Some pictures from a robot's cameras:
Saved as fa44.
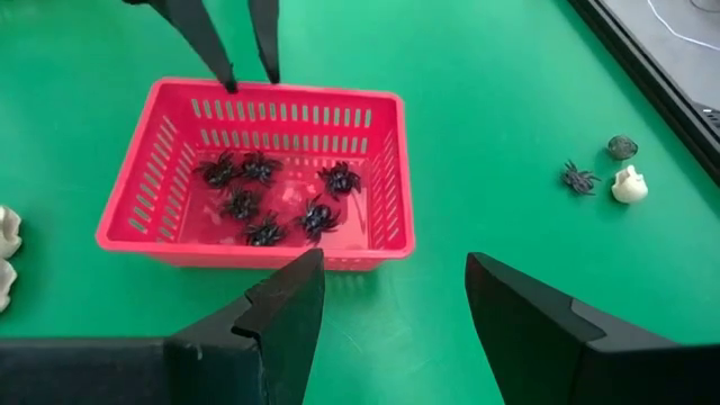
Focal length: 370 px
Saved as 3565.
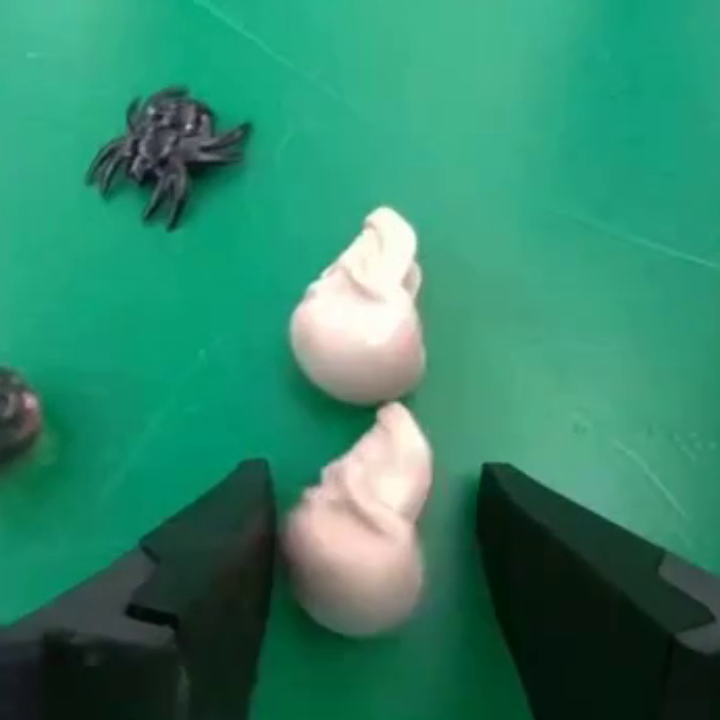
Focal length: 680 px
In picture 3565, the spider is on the left.
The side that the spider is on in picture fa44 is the right.
